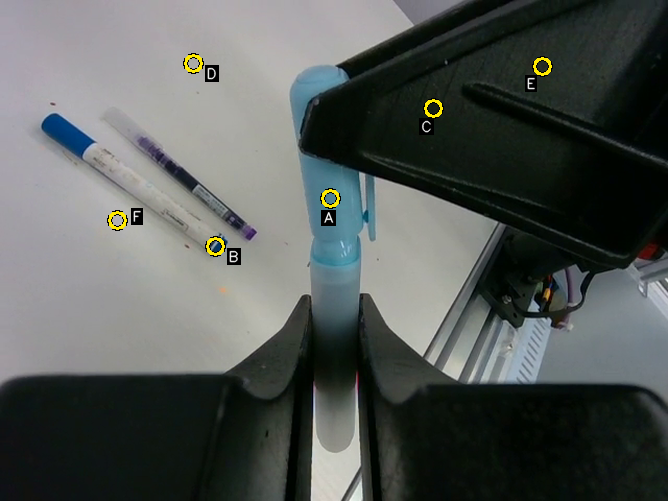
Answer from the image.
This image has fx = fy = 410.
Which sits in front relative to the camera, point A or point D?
Point A.
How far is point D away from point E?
Approx. 36.8 centimetres.
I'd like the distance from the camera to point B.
Approx. 30.1 centimetres.
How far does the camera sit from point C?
Approx. 8.6 centimetres.
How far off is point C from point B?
Approx. 24.3 centimetres.
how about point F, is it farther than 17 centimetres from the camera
Yes.
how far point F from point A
Approx. 23.7 centimetres.
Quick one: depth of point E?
Approx. 8.3 centimetres.
